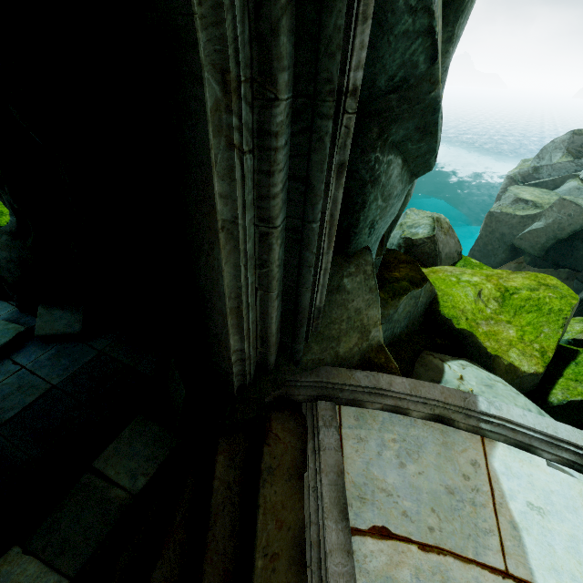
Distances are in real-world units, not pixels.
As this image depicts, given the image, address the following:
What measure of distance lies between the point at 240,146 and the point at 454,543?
12.4 feet

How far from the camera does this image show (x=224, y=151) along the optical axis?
1937 mm

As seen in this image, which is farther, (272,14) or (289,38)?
(289,38)

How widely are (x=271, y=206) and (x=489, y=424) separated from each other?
141 inches

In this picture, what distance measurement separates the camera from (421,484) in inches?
118

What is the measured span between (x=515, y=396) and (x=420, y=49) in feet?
16.3

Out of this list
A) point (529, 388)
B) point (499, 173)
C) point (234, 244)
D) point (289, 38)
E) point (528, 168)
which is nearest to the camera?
point (289, 38)

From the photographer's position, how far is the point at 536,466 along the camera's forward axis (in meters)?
3.20

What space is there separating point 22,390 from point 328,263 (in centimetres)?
516

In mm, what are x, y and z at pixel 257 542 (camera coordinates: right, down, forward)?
(-309, 2267, 2633)

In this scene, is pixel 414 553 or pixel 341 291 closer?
pixel 414 553

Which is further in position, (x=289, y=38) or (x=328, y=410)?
(x=328, y=410)

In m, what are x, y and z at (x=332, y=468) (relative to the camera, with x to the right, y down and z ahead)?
(0.43, 1.84, 3.02)

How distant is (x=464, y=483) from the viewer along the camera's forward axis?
119 inches

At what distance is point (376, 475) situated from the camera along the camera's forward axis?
3.03 meters

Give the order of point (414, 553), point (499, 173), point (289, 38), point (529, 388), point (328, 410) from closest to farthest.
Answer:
1. point (289, 38)
2. point (414, 553)
3. point (328, 410)
4. point (529, 388)
5. point (499, 173)

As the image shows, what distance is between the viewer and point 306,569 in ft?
8.23

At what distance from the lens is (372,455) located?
3.19m

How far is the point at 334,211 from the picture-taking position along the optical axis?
274 cm

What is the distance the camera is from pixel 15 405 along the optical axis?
434cm

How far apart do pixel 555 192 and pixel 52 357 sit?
70.2 ft

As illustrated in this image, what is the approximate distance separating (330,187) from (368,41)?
1.02 metres

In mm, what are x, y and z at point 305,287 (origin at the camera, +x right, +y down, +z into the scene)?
(142, -41, 2932)
